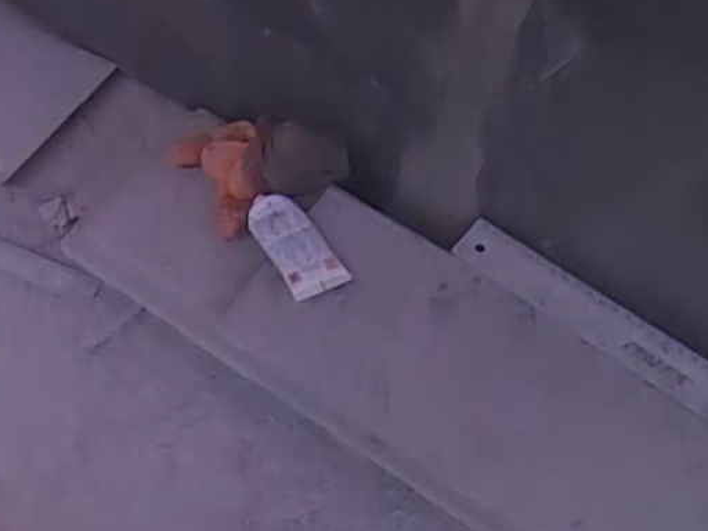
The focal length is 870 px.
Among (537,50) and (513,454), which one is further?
(513,454)

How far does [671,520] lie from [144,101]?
0.541 m

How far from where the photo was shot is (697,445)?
59.3cm

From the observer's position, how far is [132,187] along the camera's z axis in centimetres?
71.3

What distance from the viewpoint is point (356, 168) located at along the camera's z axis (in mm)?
687

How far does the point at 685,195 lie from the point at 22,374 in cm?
50.2

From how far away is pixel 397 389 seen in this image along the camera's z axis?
24.73 inches

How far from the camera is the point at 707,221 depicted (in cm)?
55.6

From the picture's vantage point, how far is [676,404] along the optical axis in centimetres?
59.9

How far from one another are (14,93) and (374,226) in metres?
0.479

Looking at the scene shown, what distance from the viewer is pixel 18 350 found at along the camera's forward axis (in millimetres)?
692

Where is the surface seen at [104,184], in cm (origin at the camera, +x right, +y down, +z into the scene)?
(-21.1, -6.8, 72.5)

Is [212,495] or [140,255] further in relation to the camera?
[140,255]

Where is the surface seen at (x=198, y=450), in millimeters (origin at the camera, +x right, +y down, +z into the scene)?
(-115, 136, 641)

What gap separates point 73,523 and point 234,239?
0.235 m

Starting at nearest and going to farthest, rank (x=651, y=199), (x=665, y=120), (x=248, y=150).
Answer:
(x=665, y=120) → (x=651, y=199) → (x=248, y=150)

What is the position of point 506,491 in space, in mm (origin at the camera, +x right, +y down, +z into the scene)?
(105, 156, 614)

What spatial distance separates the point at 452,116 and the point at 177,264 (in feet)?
0.798

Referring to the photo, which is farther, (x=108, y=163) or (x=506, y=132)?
(x=108, y=163)

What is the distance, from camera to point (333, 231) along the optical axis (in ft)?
2.106

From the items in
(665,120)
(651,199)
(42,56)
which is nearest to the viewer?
(665,120)

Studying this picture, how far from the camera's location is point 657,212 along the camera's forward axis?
0.588 metres

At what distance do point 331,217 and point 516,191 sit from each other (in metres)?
0.135
